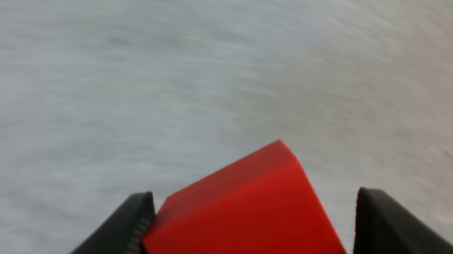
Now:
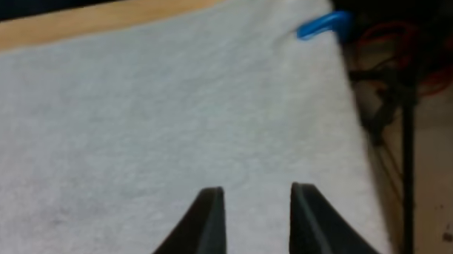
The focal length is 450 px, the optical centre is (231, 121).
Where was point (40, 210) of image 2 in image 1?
[123, 13]
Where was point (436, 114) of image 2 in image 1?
out of view
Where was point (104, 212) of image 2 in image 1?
[203, 44]
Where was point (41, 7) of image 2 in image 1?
out of view
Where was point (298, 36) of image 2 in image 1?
out of view
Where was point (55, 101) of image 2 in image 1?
out of view
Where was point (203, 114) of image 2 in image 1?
out of view
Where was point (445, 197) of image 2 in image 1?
out of view
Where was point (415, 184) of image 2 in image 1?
out of view
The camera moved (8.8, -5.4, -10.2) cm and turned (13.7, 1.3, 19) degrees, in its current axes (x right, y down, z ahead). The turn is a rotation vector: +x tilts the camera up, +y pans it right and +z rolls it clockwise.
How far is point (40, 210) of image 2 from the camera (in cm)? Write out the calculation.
Same point in image 1: (123, 13)
Lens distortion: small
Without the rotation = (123, 13) rotated by (-13.7, -1.3, -19) degrees = (103, 162)
Parallax in x = 103 - 40 = 63 px
Pixels from centre = 103 - 231 = -128 px
Depth = (focal length * move right - pixels from centre * move ahead) / parallax = (450 * 8.8 - (-128) * (-10.2)) / 63 = (3960 - 1305.6) / 63 = 2654.4 / 63 = 42.1 cm
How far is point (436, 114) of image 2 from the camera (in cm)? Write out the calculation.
Same point in image 1: out of view, so can't triangulate
Depth by eye ≈ 119.3 cm
